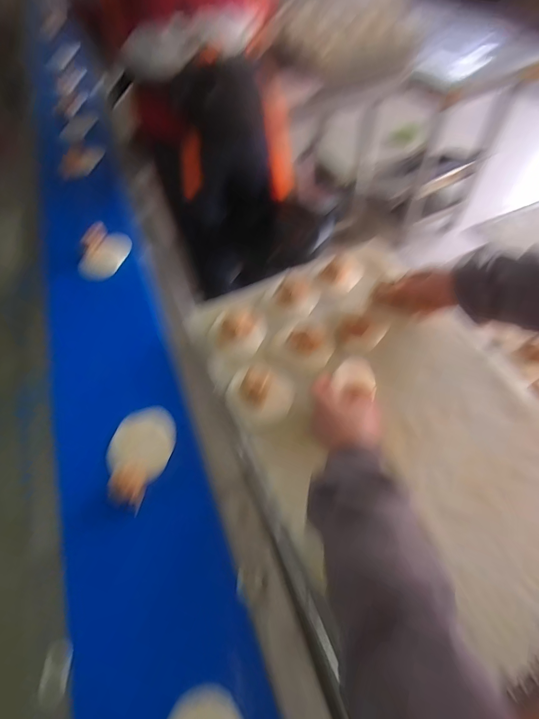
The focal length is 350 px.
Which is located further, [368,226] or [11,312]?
[368,226]

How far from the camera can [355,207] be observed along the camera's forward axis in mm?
1704

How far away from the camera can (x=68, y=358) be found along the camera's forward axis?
0.646 metres

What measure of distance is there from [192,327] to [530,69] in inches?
64.51

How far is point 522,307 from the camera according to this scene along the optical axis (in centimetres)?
40.0

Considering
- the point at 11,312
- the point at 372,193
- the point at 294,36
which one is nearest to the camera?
the point at 11,312

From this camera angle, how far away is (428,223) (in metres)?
1.816

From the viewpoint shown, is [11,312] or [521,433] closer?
[521,433]

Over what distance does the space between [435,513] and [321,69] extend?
56.33 inches

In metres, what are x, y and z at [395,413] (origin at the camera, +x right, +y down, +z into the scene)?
(0.182, 0.079, 0.502)

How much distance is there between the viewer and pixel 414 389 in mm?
513

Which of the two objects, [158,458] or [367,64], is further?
[367,64]

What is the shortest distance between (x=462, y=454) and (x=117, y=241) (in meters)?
0.746

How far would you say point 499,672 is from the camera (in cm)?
33.6

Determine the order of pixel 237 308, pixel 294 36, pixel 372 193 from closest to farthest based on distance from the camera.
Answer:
pixel 237 308
pixel 294 36
pixel 372 193

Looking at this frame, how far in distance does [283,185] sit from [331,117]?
0.520 metres

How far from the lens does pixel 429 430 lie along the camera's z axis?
48.9 cm

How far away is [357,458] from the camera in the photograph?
33.5 centimetres

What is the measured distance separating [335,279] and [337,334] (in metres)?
0.117

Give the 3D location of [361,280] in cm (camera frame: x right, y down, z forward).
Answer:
(15.9, -13.6, 59.9)

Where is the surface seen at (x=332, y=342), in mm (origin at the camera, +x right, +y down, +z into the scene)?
(100, -27, 547)

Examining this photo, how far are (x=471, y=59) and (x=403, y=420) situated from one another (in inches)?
60.43

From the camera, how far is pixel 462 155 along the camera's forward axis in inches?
81.82
